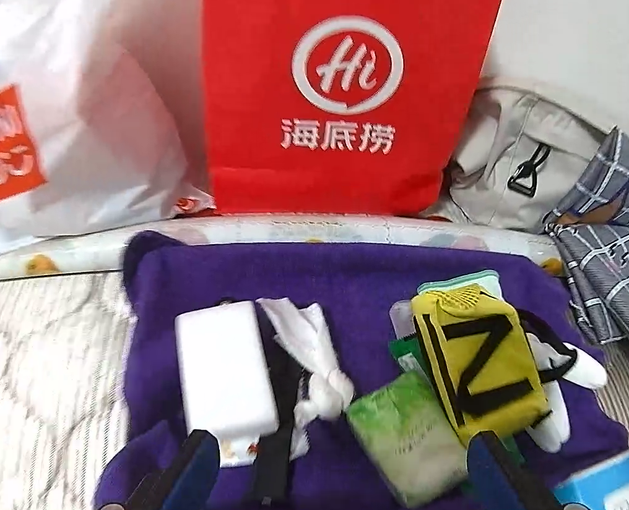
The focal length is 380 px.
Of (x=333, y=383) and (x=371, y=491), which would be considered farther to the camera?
(x=333, y=383)

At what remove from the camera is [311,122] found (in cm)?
30.9

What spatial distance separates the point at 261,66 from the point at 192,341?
20.8cm

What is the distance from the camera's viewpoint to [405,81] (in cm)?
28.4

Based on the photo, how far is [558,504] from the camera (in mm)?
58

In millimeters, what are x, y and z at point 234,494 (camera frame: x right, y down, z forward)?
(-50, 137, 188)

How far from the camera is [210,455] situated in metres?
0.10

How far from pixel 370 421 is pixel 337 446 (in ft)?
0.10

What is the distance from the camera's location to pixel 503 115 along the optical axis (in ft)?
1.07

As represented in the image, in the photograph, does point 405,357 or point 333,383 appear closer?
point 333,383

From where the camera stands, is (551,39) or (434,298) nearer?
(434,298)

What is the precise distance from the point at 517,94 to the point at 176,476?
392mm

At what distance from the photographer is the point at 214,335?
218 millimetres

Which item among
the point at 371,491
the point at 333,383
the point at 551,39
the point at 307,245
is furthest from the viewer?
the point at 551,39

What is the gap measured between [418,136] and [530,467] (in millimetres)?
286

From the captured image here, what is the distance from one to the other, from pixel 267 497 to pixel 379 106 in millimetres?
299

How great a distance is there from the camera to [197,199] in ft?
1.20

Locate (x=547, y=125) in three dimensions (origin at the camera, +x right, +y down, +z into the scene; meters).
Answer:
(0.227, -0.145, 0.319)

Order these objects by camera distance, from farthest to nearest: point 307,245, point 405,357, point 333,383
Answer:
point 307,245, point 405,357, point 333,383

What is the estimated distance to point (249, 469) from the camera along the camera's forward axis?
0.20m

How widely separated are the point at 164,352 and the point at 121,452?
72 millimetres

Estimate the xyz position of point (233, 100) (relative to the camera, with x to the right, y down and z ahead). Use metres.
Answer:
(-0.067, -0.129, 0.289)

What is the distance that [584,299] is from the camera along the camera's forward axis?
1.002ft
